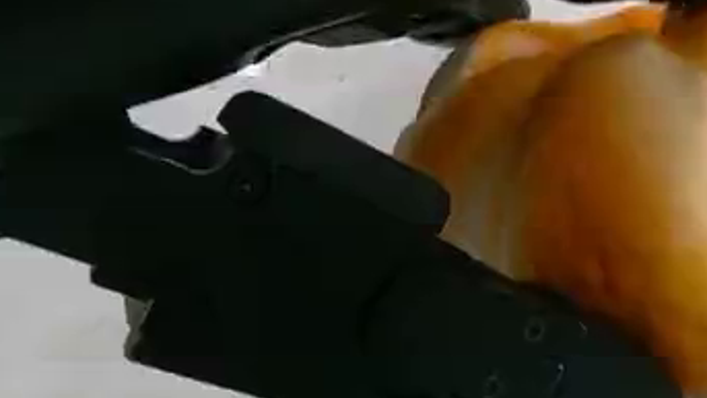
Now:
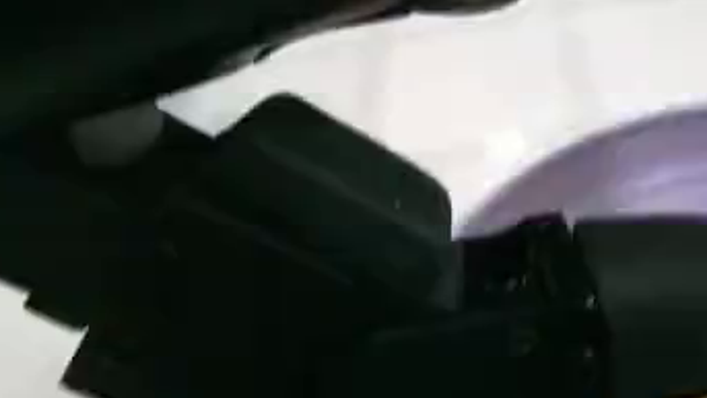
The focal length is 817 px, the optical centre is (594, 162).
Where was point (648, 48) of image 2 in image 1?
out of view
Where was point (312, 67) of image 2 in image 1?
out of view
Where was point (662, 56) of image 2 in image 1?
out of view
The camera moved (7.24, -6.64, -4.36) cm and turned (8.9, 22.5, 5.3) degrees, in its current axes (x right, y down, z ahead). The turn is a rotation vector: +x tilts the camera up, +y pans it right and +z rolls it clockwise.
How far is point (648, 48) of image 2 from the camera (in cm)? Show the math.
In image 1: out of view, so can't triangulate
Depth by eye ≈ 36.2 cm
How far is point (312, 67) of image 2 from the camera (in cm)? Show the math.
In image 1: out of view, so can't triangulate
Depth by eye ≈ 37.6 cm
